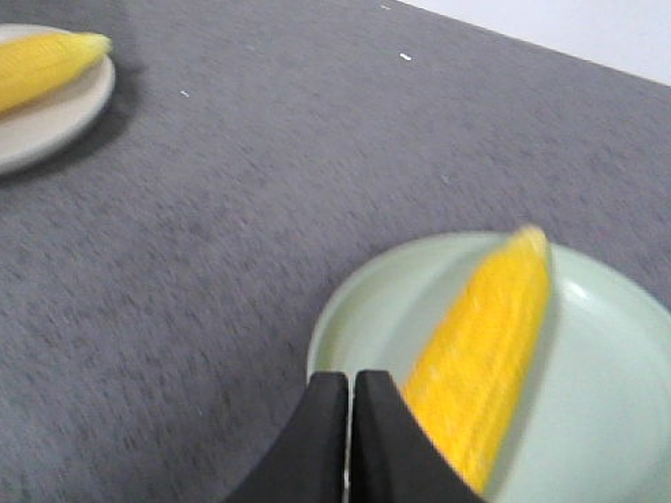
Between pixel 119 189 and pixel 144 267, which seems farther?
pixel 119 189

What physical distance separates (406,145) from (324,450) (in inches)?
16.66

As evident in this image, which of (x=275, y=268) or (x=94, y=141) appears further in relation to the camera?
(x=94, y=141)

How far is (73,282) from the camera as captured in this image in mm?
396

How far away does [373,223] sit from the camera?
0.434m

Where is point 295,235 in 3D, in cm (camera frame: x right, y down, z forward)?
(-2.4, -1.0, 42.5)

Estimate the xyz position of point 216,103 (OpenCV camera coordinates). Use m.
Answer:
(-0.092, -0.116, 0.534)

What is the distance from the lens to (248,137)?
50.1cm

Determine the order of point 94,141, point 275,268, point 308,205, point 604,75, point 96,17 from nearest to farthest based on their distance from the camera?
1. point 275,268
2. point 308,205
3. point 94,141
4. point 604,75
5. point 96,17

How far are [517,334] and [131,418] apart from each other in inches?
7.40

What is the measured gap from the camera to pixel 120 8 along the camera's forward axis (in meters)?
0.653

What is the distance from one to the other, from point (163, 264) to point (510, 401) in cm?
21.7

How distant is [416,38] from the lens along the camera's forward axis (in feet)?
1.997

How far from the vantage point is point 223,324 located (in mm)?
373

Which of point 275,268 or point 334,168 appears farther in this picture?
point 334,168

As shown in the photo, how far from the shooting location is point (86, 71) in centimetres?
54.3

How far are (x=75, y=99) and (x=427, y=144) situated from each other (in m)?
0.269

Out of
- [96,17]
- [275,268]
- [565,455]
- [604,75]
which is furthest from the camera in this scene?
[96,17]

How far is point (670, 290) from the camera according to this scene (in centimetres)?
39.4

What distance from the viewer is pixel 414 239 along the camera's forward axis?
423 millimetres

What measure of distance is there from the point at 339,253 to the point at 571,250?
0.135 metres

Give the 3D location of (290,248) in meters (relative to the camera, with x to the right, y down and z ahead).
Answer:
(-0.027, -0.002, 0.417)

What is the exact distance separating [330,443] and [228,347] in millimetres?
278
